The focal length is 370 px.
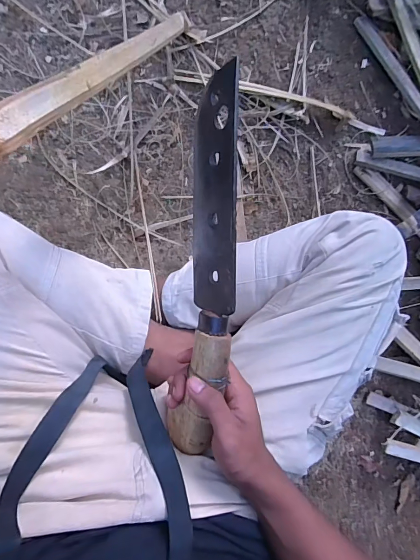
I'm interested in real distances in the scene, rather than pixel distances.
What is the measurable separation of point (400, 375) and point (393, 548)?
35.9 centimetres

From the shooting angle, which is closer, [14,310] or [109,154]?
[14,310]

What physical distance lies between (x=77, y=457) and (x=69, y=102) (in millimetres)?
332

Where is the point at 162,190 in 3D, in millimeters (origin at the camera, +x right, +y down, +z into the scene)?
(-84, -159, 652)

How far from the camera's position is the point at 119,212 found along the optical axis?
0.630m

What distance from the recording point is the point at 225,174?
1.039 feet

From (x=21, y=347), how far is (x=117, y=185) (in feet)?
1.154

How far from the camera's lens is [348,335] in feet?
1.411

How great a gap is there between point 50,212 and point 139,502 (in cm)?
47.2

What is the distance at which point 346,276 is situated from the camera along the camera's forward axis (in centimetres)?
43.7

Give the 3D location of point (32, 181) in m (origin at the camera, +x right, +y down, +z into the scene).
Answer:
(-0.295, -0.163, 0.610)

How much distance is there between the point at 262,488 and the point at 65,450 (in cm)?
19.6

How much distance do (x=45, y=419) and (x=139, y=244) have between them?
34.5 centimetres

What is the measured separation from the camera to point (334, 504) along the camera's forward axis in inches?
28.01

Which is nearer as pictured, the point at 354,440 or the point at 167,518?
the point at 167,518

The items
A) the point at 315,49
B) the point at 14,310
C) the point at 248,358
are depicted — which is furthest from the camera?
the point at 315,49

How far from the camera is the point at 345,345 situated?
42.6 cm

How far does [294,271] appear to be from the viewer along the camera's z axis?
0.478 metres

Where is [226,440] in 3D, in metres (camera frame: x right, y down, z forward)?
(0.014, 0.139, 0.319)

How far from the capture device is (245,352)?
1.459ft

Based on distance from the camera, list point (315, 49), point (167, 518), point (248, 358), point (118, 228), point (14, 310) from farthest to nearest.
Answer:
point (315, 49)
point (118, 228)
point (248, 358)
point (14, 310)
point (167, 518)

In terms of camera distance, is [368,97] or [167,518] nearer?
[167,518]

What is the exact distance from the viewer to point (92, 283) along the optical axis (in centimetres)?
45.2
